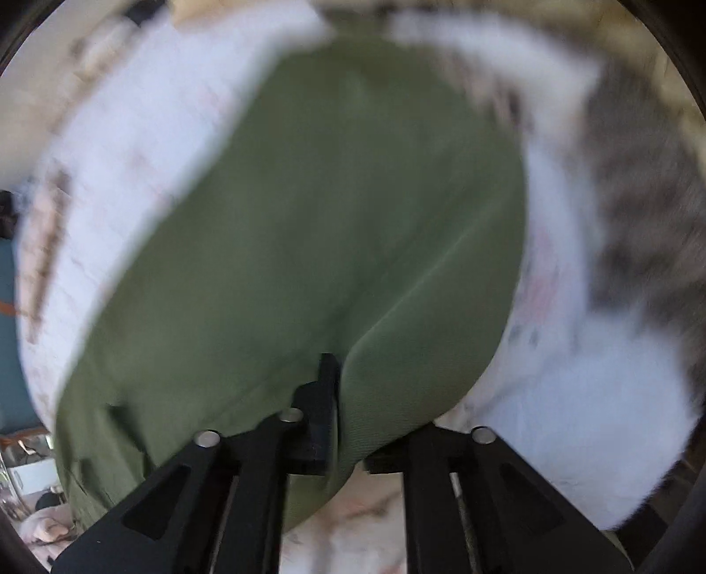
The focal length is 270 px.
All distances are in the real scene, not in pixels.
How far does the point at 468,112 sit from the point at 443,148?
0.04 m

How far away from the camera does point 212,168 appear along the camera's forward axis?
179 millimetres

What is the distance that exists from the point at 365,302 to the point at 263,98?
18.3 centimetres

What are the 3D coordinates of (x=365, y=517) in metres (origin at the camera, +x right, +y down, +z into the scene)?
(0.014, 0.144, 0.131)

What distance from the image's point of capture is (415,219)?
13.2cm

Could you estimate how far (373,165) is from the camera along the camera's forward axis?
0.14 meters

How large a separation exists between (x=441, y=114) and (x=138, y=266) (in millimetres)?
264

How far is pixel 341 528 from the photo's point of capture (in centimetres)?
13.7

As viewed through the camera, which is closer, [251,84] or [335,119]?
[335,119]

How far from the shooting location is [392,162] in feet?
0.44

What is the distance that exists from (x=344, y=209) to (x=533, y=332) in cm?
11.9

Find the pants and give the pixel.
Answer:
[336,212]

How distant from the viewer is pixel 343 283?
0.462 ft

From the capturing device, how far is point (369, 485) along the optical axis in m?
0.13

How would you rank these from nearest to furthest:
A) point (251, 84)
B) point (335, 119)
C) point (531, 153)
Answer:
point (531, 153)
point (335, 119)
point (251, 84)

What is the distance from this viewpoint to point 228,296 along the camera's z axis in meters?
0.16

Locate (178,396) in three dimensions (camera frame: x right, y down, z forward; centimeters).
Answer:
(-12.7, 7.9, 17.1)

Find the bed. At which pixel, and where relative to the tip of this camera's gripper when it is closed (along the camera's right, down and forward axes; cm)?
(565, 398), offset (11.8, 1.9, -2.8)

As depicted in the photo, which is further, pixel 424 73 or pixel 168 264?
pixel 168 264
